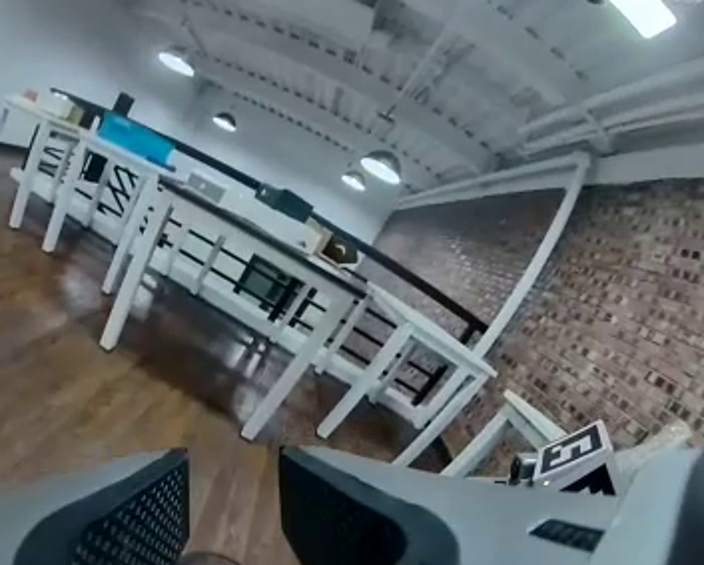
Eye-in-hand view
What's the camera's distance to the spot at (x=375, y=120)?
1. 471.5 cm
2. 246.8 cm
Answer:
1
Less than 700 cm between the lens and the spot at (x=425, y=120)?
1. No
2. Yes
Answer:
2
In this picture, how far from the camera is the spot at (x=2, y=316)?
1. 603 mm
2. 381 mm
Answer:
1
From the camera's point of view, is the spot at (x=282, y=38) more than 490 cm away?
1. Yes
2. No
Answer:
2
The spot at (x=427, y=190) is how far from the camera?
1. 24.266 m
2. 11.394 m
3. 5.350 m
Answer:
3
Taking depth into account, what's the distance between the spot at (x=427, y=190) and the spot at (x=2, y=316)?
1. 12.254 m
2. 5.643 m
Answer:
2
